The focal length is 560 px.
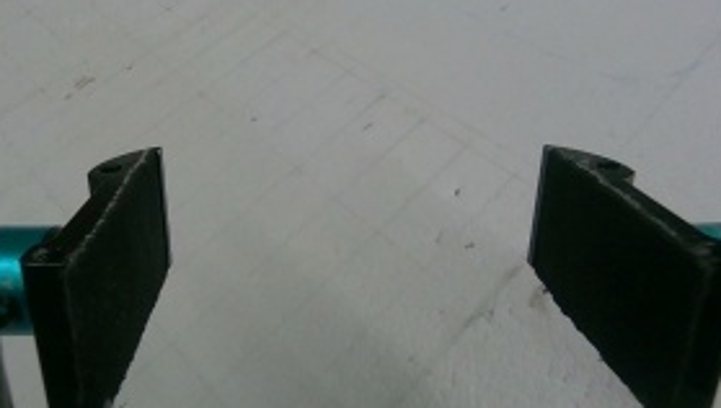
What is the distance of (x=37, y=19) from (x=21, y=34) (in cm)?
1.2

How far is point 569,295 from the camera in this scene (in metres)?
0.100

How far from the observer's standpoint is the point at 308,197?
0.196 m

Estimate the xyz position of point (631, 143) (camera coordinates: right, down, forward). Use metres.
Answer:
(0.092, -0.021, 0.205)

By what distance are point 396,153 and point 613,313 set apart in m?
0.125

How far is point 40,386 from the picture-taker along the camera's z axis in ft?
0.533

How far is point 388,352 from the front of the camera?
0.167m

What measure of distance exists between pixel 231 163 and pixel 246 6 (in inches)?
3.71

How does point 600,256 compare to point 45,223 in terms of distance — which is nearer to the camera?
point 600,256

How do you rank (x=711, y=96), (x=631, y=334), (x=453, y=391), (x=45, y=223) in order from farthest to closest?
1. (x=711, y=96)
2. (x=45, y=223)
3. (x=453, y=391)
4. (x=631, y=334)

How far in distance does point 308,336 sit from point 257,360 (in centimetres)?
1.7

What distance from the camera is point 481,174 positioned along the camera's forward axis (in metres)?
0.199

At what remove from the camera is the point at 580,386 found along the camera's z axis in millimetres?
162

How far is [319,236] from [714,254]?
12.8cm

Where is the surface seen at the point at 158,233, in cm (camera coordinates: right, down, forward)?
(-3.8, 0.6, 10.3)

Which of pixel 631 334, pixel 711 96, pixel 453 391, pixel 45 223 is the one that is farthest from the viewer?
pixel 711 96

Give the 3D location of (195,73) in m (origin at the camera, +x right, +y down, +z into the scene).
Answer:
(-0.071, -0.056, 0.232)

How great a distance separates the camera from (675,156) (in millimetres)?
201

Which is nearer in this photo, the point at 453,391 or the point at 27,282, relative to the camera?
the point at 27,282

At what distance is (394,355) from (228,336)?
49 mm

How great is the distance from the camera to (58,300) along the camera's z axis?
2.55 inches

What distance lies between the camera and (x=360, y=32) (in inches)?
9.52

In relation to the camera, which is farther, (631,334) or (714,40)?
(714,40)
